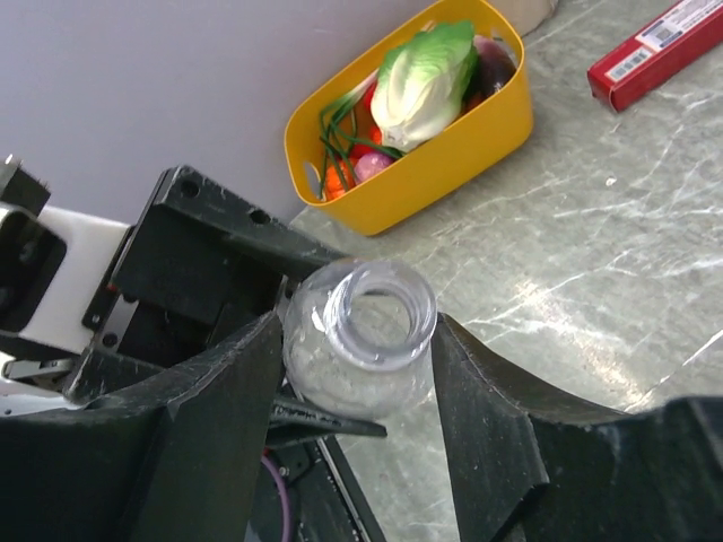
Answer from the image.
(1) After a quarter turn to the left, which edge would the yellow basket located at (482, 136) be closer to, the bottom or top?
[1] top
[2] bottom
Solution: [1]
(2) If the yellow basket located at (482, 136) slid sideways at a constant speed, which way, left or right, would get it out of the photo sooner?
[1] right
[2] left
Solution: [1]
